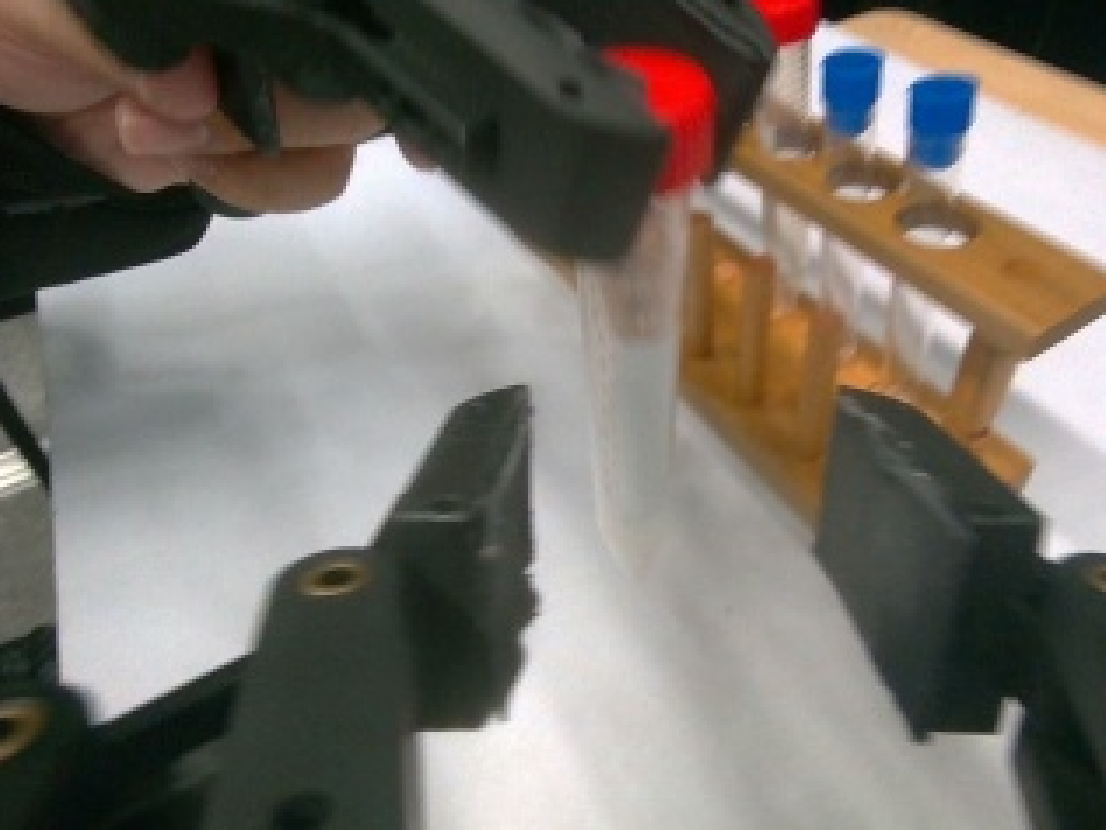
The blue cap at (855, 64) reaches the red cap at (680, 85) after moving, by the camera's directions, 2.3 inches to the left, 2.0 inches down and 4.2 inches back.
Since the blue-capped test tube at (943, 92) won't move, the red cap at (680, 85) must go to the right in the image to meet it.
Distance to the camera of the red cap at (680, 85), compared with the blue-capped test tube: closer.
